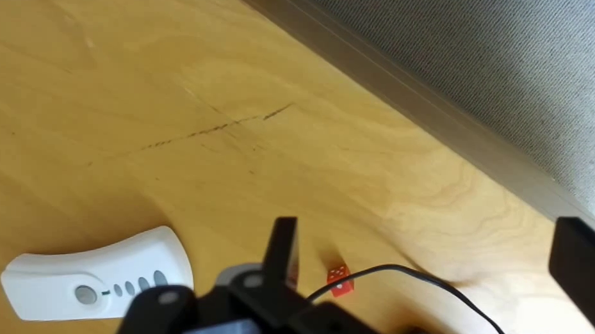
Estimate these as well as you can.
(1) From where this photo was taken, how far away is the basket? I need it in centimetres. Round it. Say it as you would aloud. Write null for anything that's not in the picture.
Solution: null
(2) Locate the die with one point. Write null for anything that's not in the picture.
Solution: column 338, row 272
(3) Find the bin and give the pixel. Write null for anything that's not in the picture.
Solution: null
